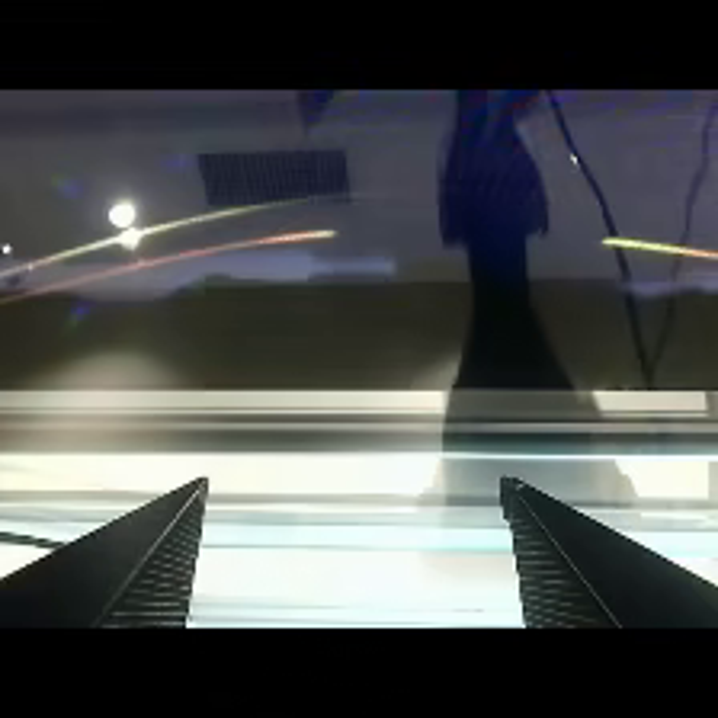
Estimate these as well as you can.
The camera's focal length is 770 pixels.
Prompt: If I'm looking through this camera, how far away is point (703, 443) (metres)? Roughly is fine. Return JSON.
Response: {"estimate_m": 0.29}

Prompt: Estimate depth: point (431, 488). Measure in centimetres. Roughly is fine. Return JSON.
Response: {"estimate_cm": 33}

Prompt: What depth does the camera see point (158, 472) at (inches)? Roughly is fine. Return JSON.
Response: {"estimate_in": 14}

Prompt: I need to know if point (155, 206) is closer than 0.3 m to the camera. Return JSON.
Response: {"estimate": true}

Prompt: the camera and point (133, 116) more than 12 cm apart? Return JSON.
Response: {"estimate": true}

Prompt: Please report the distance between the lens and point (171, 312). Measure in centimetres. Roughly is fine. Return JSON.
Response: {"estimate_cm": 28}

